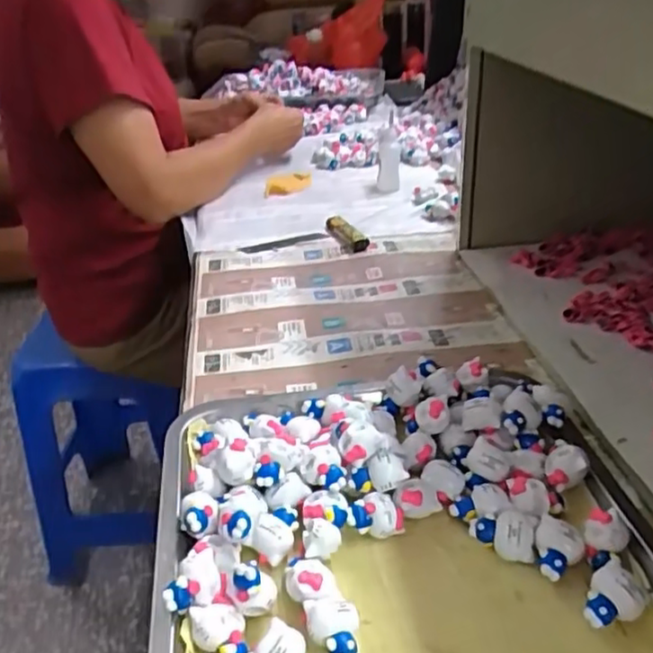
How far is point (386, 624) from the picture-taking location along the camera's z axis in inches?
13.41

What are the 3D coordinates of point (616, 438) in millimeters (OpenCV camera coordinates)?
(188, 72, 436)

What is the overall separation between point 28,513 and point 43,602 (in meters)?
0.267

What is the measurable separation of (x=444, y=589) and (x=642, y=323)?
12.45 inches

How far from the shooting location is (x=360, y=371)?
545 mm

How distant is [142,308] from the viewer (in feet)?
3.293

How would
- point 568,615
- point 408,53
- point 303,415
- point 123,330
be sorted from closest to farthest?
point 568,615 → point 303,415 → point 123,330 → point 408,53

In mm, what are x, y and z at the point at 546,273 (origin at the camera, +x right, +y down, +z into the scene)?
(213, -51, 651)

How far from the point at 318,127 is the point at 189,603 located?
1077 millimetres

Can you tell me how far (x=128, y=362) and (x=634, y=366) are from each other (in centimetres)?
77.4

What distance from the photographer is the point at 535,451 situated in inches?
16.42

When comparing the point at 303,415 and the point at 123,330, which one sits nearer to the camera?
the point at 303,415

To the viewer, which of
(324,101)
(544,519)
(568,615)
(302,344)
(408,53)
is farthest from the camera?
(408,53)

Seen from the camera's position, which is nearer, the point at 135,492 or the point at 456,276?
the point at 456,276

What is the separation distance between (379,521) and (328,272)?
1.227 ft

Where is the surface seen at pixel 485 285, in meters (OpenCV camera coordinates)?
(0.154, -0.040, 0.653)

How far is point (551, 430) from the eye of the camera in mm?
427

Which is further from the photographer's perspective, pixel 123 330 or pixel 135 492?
pixel 135 492

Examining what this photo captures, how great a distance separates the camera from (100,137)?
82.2 centimetres

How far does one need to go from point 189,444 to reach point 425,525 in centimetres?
16.1

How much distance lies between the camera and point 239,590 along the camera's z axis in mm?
327

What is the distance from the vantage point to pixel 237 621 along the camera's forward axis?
12.75 inches

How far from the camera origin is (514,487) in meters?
0.394
